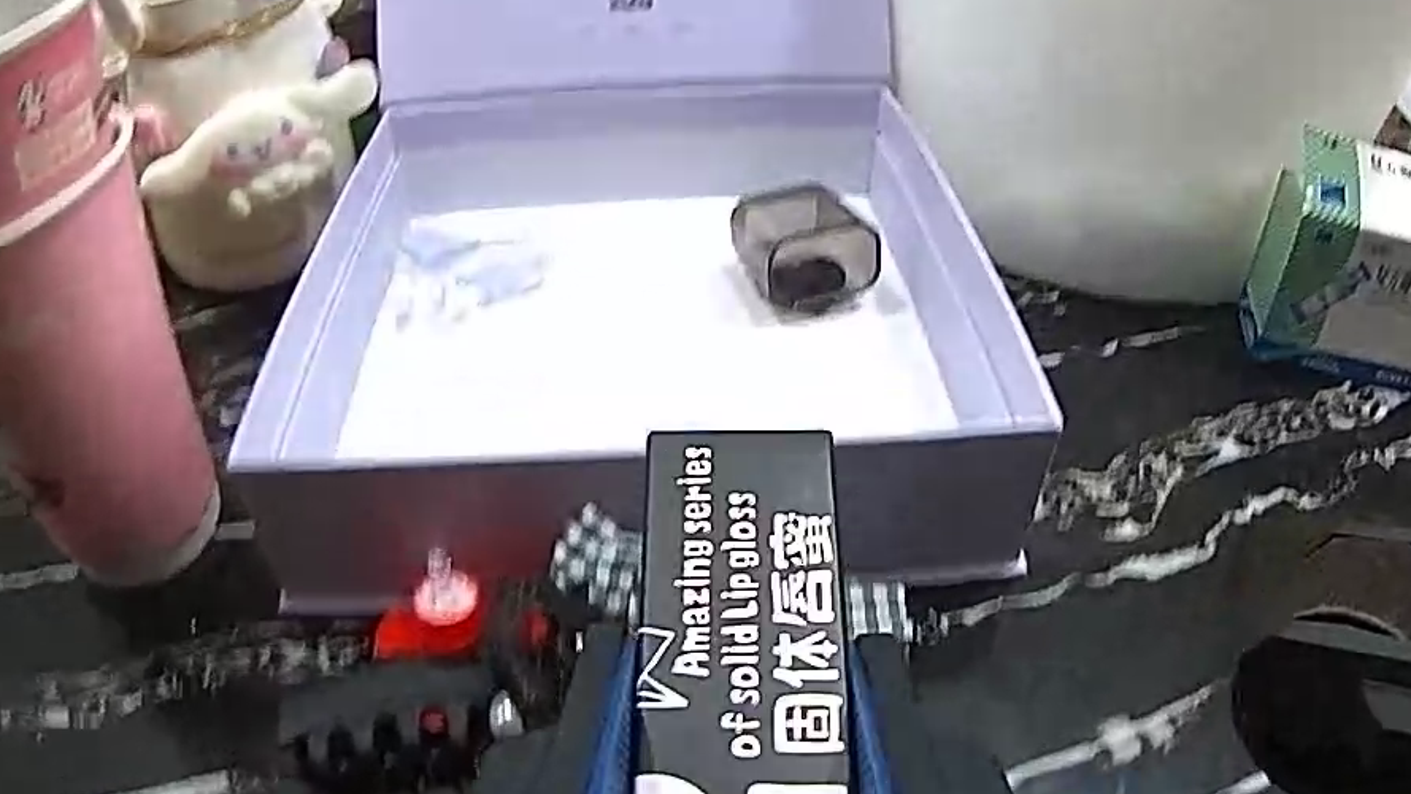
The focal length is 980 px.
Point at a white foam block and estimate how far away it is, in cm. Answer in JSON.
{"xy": [1181, 0], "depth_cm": 31.1}
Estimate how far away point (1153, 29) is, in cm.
32.2
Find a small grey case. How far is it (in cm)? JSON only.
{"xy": [808, 246], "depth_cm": 35.5}
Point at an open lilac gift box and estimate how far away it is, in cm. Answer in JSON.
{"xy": [642, 286], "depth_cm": 38.6}
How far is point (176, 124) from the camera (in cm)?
31.8
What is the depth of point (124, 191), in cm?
21.6
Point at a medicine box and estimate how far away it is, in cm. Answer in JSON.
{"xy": [1387, 270], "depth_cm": 31.8}
